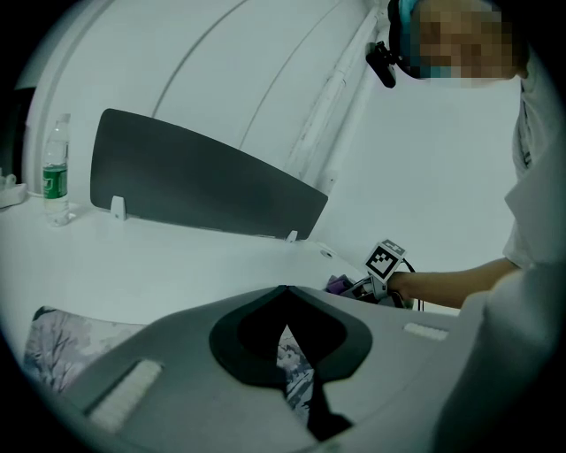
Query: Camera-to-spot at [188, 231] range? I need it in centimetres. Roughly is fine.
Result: ~33 cm
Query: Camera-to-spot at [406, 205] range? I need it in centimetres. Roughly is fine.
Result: ~49 cm
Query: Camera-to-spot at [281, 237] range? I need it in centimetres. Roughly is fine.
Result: ~56 cm
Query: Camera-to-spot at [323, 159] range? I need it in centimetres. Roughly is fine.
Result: ~65 cm
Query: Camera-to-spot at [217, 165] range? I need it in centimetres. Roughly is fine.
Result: ~30 cm
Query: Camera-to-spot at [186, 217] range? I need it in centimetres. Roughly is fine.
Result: ~32 cm
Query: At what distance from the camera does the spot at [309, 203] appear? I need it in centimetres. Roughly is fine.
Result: ~55 cm
